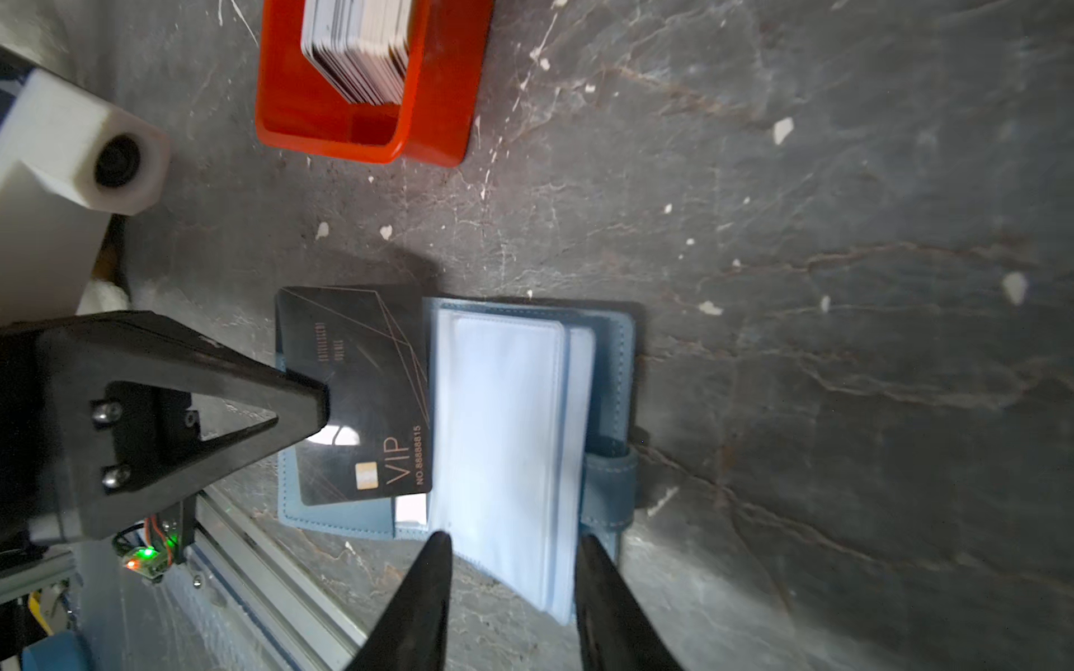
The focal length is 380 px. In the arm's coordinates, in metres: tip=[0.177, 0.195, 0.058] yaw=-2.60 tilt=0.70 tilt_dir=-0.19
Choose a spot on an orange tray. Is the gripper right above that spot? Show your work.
Orange tray: at (304, 115)
Where the gripper would land: (562, 500)
Gap right in the image ≈ -0.120 m
Gap up in the image ≈ 0.142 m
Image right, in the arm's axes = (cos(yaw), sin(yaw)) = (cos(-2.60), sin(-2.60)) = (-0.857, -0.516)
Image up, in the arm's axes = (-sin(yaw), cos(yaw)) = (0.516, -0.857)
Move = gap right × image right + gap up × image up = -0.120 × (-0.857, -0.516) + 0.142 × (0.516, -0.857) = (0.176, -0.060) m
Target = tip + move = (0.177, 0.195) + (0.176, -0.060) = (0.353, 0.135) m
Length of the move = √(0.176² + (-0.060)²) = 0.186 m
Lined up (within 0.02 m)? 0.186 ≥ 0.02, so no
